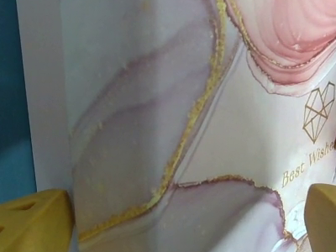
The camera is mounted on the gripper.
How far off are the gripper fingertips from the gift box near x=194, y=91? Use cm. Number only. 4.6
Before approaching the paper near x=140, y=50, how far must I move horizontally and vertically to be lined up? Use cm. left: 0.8; up: 5.3
From the camera, how far is the paper near x=140, y=50? Use cm. Number only. 5.3
